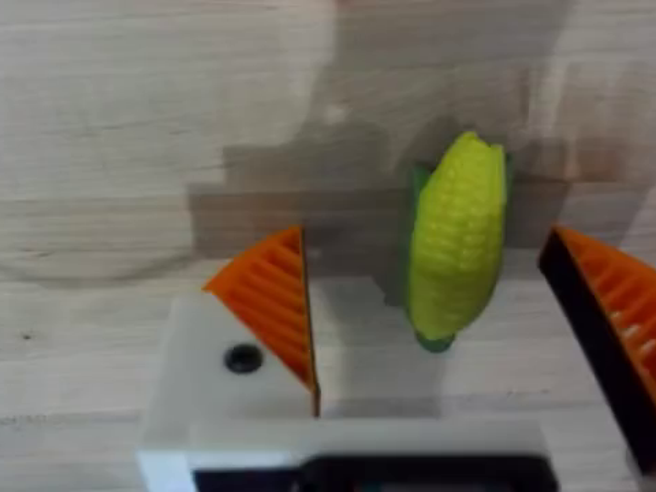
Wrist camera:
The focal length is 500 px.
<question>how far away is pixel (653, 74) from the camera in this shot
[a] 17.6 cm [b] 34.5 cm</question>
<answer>a</answer>
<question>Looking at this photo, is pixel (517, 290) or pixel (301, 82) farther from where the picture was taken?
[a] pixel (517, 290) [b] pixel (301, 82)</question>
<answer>a</answer>
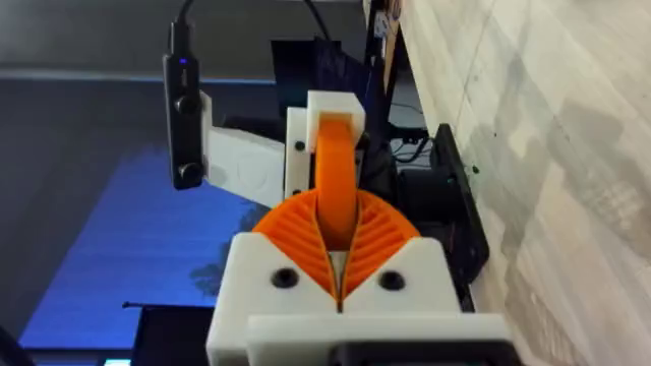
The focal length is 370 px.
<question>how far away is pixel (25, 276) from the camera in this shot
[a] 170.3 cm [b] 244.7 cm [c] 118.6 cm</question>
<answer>b</answer>
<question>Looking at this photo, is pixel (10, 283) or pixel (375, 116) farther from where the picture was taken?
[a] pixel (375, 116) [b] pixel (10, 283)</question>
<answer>b</answer>
